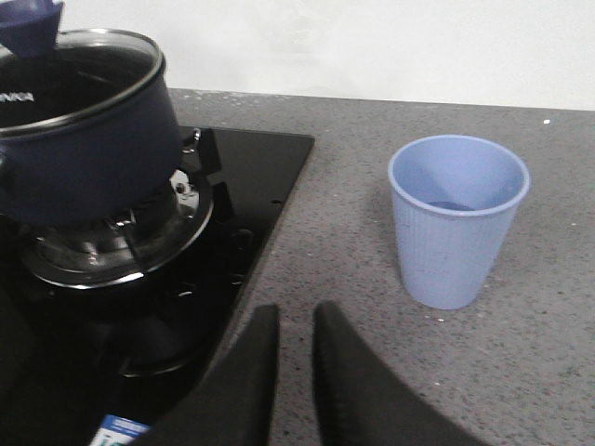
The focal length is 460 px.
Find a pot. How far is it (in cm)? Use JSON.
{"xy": [91, 139], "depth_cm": 30.4}
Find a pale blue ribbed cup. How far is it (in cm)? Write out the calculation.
Location: (461, 186)
Edges: (405, 288), (477, 138)
Size in the image = √((477 - 405)² + (288 - 138)²) = 166 px
Real size ≈ 11.8 cm
Depth = focal length × real size / size in the image = 460 × 11.8 / 166 = 32.7 cm
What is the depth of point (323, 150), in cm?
50.8
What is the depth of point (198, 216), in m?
0.420
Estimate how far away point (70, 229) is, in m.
0.373
